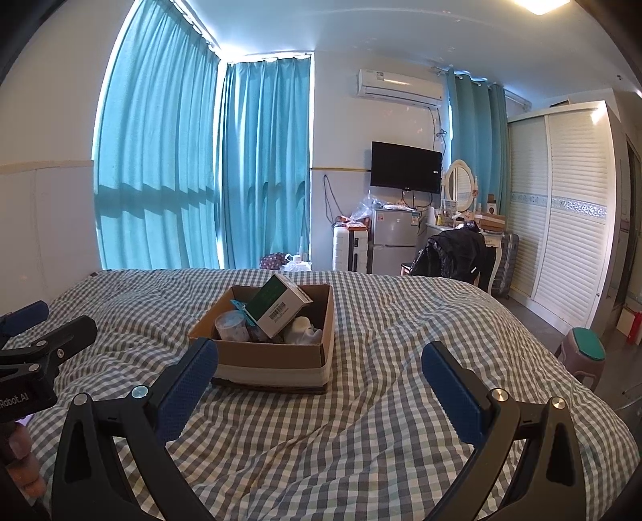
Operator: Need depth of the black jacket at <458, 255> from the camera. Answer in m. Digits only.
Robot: 1.23
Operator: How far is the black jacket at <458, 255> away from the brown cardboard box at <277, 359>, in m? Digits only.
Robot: 1.24
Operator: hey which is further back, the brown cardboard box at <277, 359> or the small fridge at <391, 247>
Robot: small fridge
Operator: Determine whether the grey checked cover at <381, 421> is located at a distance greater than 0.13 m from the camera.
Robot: Yes.
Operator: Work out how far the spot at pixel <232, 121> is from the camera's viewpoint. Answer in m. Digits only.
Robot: 2.06
